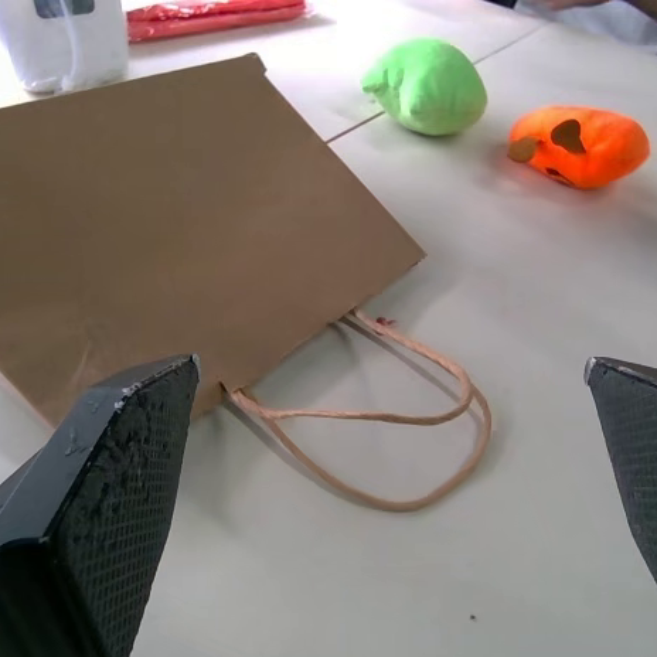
- Give your best guess for how wide the orange plush toy at <584, 147> is. (Unit: cm)
- 4.9 centimeters
- gripper aperture needed for the light green plush toy at <426, 84>? (Unit: cm)
- 7.9 centimeters
- So how long's the orange plush toy at <584, 147>? (Unit: cm)
- 9.0 centimeters
